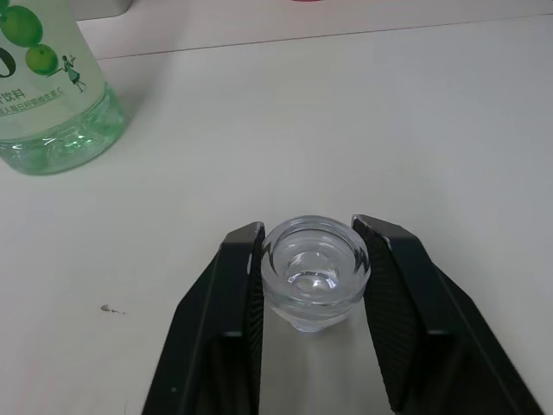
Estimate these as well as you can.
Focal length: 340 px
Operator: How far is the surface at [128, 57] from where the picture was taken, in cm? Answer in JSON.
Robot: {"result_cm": 22.4}
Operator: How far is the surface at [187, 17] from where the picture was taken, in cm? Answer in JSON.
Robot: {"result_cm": 26.0}
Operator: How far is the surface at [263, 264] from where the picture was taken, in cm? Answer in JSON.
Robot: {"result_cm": 8.5}
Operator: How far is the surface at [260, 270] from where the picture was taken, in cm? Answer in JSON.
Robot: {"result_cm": 8.3}
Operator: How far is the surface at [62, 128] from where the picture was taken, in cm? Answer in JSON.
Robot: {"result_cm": 15.5}
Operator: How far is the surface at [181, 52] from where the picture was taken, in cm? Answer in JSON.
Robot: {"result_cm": 22.3}
